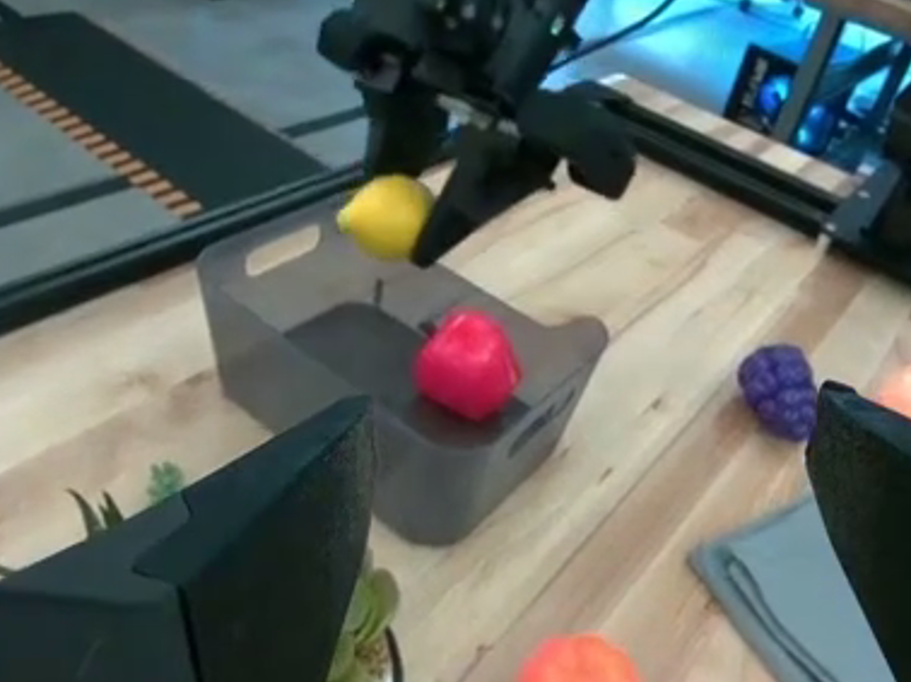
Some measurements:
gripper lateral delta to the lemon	8 cm left.
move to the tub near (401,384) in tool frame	8 cm left, 16 cm down and 33 cm forward.
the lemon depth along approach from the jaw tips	28 cm.
